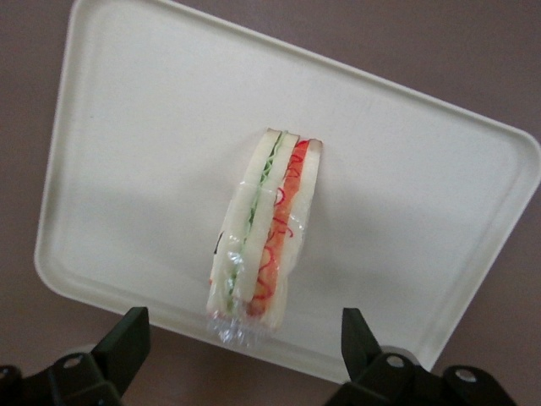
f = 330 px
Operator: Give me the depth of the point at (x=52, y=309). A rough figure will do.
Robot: 31 centimetres
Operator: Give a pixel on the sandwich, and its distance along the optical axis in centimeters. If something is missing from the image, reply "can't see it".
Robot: (x=266, y=228), 20 centimetres
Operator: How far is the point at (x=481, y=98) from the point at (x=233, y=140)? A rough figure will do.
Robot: 19 centimetres
